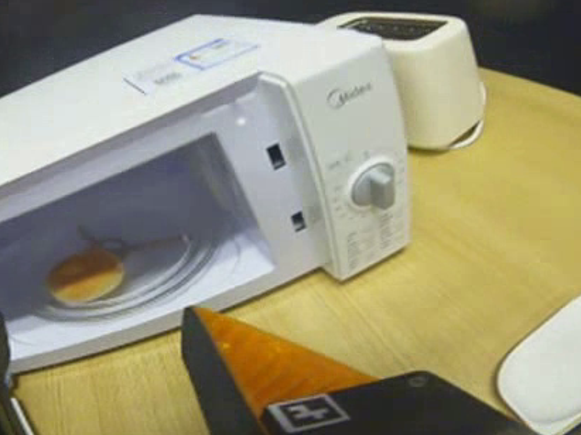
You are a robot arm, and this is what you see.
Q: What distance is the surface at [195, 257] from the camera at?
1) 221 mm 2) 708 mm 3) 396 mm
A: 3
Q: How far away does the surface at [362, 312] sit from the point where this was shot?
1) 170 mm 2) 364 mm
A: 2
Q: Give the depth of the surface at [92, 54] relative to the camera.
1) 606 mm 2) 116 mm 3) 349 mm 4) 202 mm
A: 1
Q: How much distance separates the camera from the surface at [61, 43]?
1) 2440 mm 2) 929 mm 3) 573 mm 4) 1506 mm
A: 3
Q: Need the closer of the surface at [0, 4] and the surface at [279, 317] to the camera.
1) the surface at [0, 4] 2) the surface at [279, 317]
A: 2
